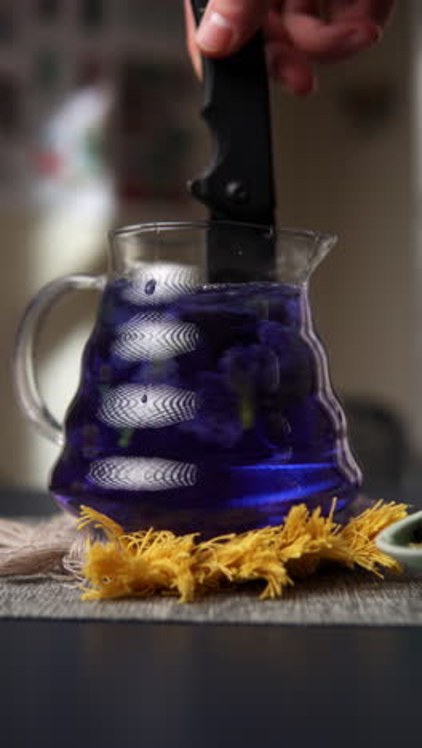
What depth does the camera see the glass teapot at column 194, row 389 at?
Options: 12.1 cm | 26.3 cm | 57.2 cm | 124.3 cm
57.2 cm

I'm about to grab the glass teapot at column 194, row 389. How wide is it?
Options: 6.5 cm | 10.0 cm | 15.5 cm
15.5 cm

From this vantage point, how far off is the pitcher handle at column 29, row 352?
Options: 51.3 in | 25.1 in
25.1 in

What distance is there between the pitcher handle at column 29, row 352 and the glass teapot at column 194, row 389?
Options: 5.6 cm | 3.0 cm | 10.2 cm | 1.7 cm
10.2 cm

